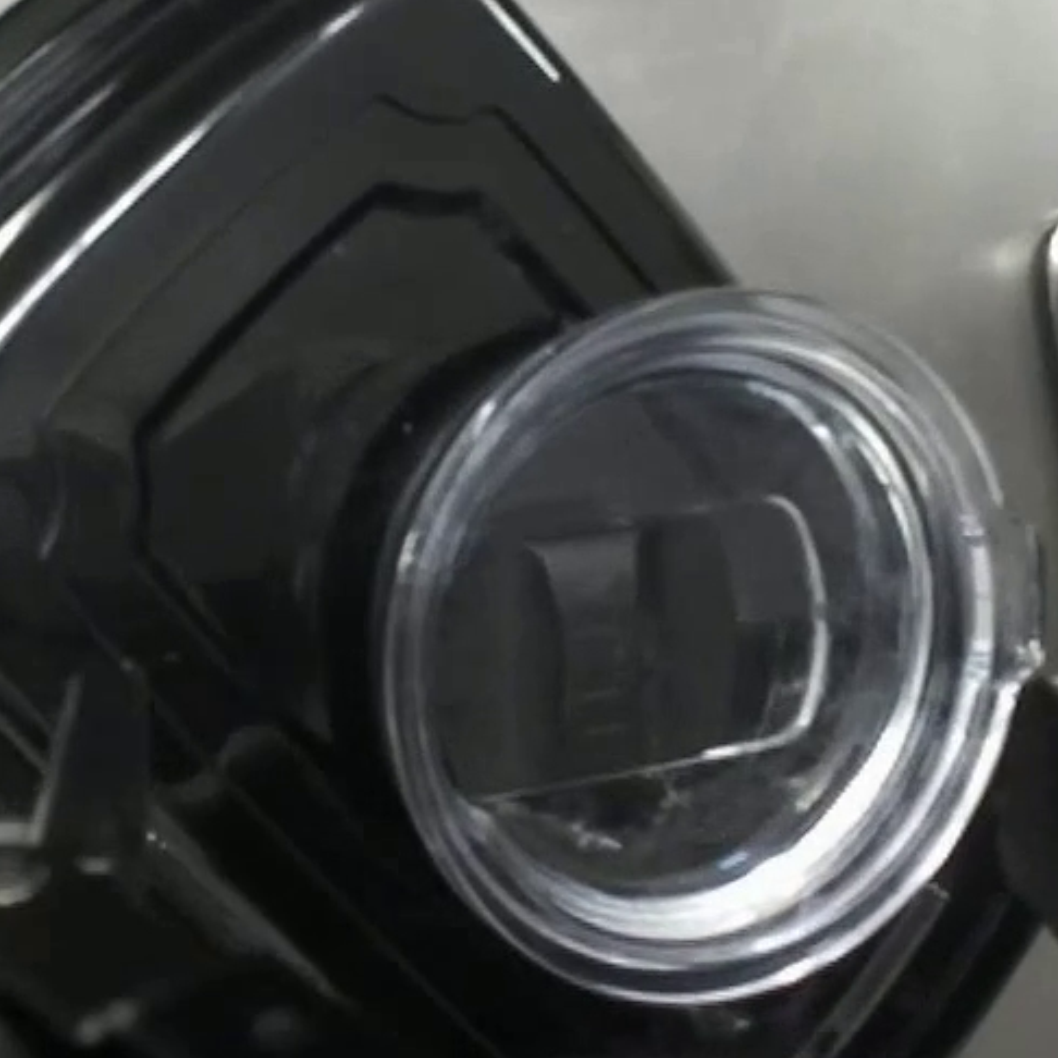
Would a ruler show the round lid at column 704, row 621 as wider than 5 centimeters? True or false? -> true
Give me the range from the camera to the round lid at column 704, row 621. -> 21.2 centimeters
